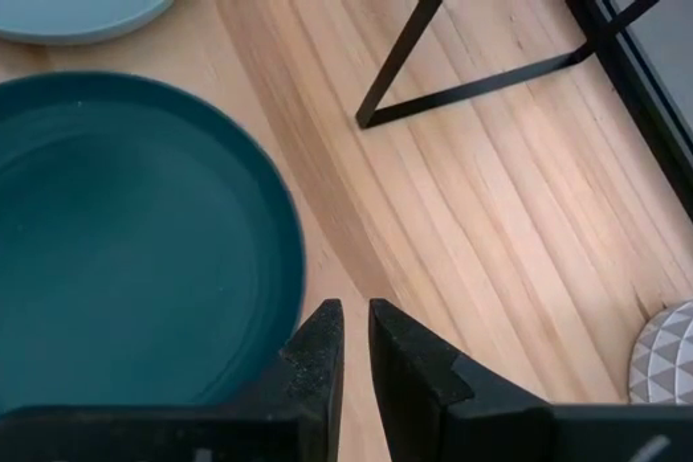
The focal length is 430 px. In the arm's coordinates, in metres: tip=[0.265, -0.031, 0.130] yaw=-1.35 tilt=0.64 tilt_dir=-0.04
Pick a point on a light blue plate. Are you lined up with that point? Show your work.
Light blue plate: at (44, 21)
Spot straight below the gripper: (292, 334)
Error right in the image ≈ -0.149 m
Error up in the image ≈ 0.177 m
Image right, in the arm's axes = (cos(yaw), sin(yaw)) = (cos(-1.35), sin(-1.35)) = (0.219, -0.976)
Image up, in the arm's axes = (-sin(yaw), cos(yaw)) = (0.976, 0.219)
Move = error right * image right + error up * image up = -0.149 * (0.219, -0.976) + 0.177 * (0.976, 0.219) = (0.140, 0.184) m
New position = tip + move = (0.265, -0.031) + (0.140, 0.184) = (0.405, 0.153) m
Distance to move = sqrt(0.140^2 + 0.184^2) = 0.231 m
Lined up (within 0.02 m)? 0.231 >= 0.02, so no
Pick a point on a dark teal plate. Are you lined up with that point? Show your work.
Dark teal plate: at (102, 253)
Spot straight below the gripper: (292, 334)
Error right in the image ≈ -0.101 m
Error up in the image ≈ 0.041 m
Image right, in the arm's axes = (cos(yaw), sin(yaw)) = (cos(-1.35), sin(-1.35)) = (0.219, -0.976)
Image up, in the arm's axes = (-sin(yaw), cos(yaw)) = (0.976, 0.219)
Move = error right * image right + error up * image up = -0.101 * (0.219, -0.976) + 0.041 * (0.976, 0.219) = (0.018, 0.108) m
New position = tip + move = (0.265, -0.031) + (0.018, 0.108) = (0.283, 0.077) m
Distance to move = sqrt(0.018^2 + 0.108^2) = 0.109 m
Lined up (within 0.02 m)? 0.109 >= 0.02, so no
